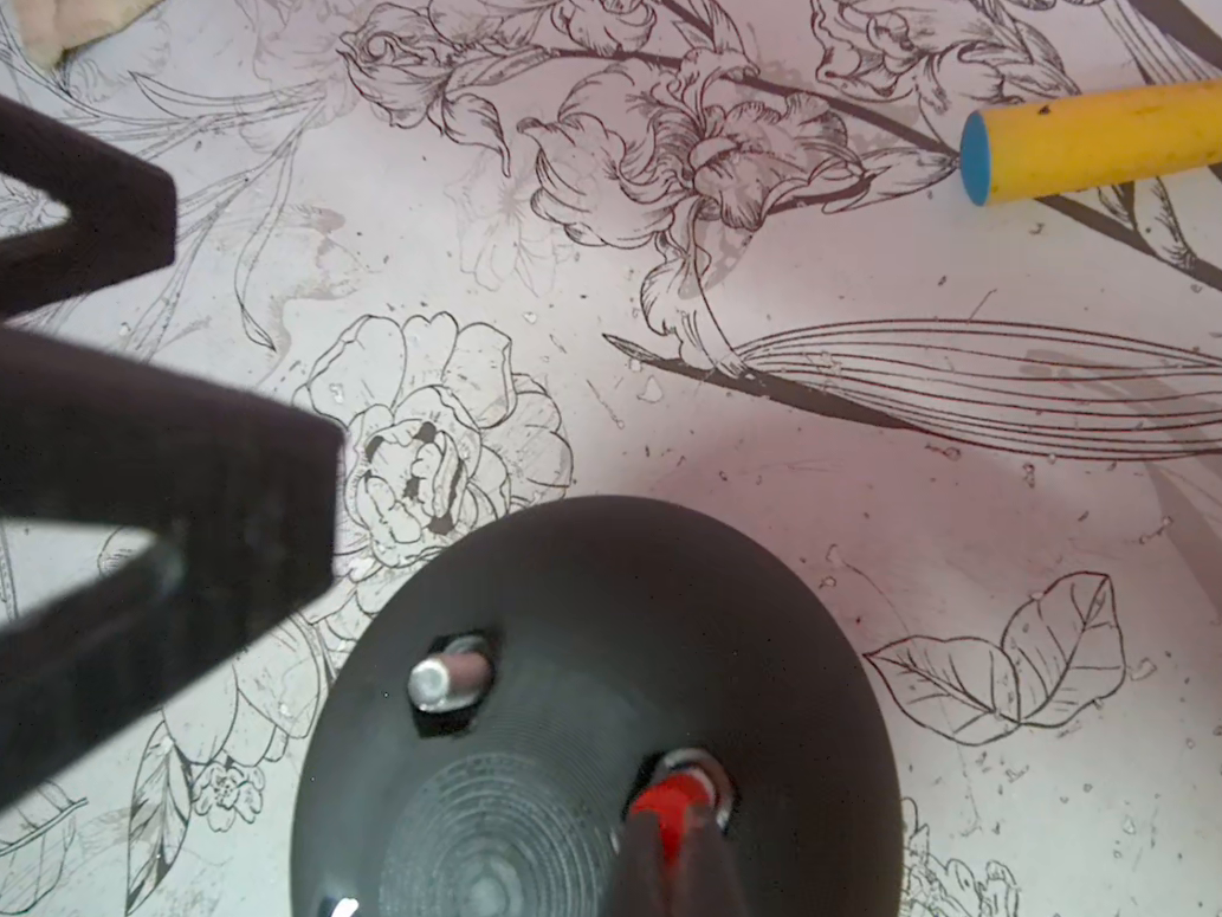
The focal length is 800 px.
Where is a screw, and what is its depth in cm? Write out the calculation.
Pixel: (453, 675)
Opposite edges: (408, 690), (491, 662)
Size in pixels = √((491 - 408)² + (690 - 662)²) = 88 px
True size ≈ 1.2 cm
Distance from the camera = focal length × true size / size in pixels = 800 × 1.2 / 88 = 10.9 cm
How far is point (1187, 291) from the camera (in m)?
0.223
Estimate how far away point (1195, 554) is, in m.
0.208
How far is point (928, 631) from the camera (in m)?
0.217
